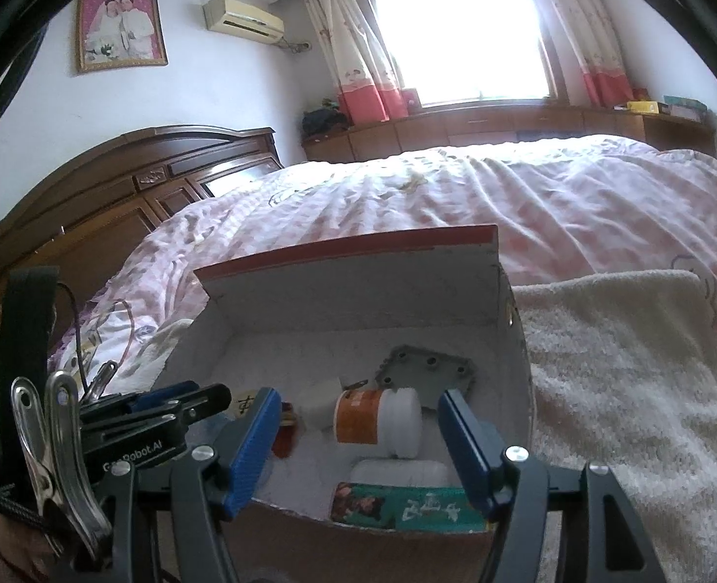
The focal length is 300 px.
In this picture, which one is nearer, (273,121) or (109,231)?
(109,231)

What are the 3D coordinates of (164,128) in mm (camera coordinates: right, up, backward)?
(-883, 774, -1019)

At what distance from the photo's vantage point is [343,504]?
118 mm

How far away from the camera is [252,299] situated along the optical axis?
0.896 ft

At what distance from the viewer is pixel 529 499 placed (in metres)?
0.050

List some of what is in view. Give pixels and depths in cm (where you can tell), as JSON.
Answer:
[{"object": "cream towel", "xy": [614, 397]}, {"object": "dark wooden headboard", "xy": [139, 191], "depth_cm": 95.9}, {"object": "packet", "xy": [409, 512], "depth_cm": 10.6}, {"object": "jar", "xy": [376, 422], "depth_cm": 14.3}]

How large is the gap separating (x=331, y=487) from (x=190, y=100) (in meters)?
1.819

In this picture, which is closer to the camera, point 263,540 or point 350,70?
point 263,540

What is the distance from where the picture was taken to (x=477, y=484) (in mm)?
66

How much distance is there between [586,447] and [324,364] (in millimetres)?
206

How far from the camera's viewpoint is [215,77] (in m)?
1.359

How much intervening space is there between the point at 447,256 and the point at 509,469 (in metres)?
0.146

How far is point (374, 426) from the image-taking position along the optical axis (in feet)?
0.468

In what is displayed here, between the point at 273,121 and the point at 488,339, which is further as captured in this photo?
the point at 273,121

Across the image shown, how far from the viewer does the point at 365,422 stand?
0.145 m

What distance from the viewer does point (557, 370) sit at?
168mm

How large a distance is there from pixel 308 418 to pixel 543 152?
1.113m

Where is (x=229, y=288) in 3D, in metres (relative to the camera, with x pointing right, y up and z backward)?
(-0.124, 0.005, -0.272)
